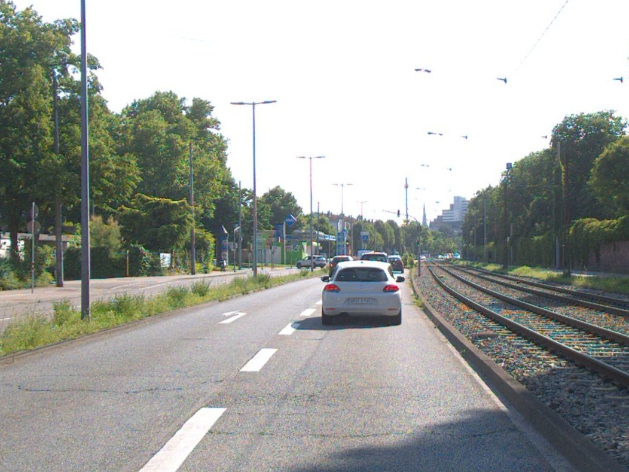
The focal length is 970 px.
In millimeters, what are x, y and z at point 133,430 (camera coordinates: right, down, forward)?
(-1606, 1642, 8668)

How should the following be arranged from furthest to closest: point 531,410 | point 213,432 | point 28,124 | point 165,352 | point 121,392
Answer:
point 28,124 > point 165,352 > point 121,392 > point 531,410 > point 213,432

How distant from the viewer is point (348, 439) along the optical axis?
8285 mm

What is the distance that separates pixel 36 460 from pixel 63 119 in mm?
51386

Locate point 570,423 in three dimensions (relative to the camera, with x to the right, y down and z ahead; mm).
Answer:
(2189, 1528, 8129)

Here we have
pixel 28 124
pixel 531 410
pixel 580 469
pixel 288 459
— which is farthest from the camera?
pixel 28 124

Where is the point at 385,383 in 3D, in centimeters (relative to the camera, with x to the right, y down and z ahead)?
(87, 172, 1176)

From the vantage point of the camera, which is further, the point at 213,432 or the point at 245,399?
the point at 245,399

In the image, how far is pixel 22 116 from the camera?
5072 centimetres

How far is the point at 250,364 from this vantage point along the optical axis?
13929mm

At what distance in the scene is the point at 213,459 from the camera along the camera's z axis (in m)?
7.45

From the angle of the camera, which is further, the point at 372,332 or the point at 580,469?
the point at 372,332

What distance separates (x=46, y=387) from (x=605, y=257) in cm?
5829

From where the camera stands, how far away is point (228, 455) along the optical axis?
299 inches

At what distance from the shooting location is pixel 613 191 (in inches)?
2160

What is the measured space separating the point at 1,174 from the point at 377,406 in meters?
45.1

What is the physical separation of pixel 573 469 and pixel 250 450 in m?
2.51

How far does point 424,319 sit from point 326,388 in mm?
13399

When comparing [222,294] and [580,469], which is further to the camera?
[222,294]

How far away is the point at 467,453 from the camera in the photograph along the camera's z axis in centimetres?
768

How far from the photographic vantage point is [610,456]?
6.74 metres

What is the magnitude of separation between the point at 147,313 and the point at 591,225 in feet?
179

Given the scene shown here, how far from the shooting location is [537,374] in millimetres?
11753
